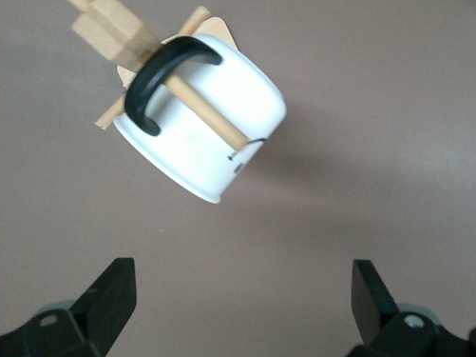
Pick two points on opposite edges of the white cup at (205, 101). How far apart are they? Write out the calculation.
Real span ~ 8.8 cm
Opposite edges: (156, 166), (243, 54)
Span in pixels = sqrt((243 - 156)**2 + (166 - 54)**2) = 142 px
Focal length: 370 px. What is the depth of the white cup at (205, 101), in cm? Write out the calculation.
Distance from the camera = focal length * real span / span in pixels = 370 * 8.8 / 142 = 22.9 cm
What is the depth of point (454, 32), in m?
0.536
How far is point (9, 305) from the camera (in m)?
0.505
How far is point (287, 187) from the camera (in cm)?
52.7
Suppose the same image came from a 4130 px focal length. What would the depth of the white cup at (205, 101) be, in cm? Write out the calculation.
Distance from the camera = focal length * real span / span in pixels = 4130 * 8.8 / 142 = 255.9 cm
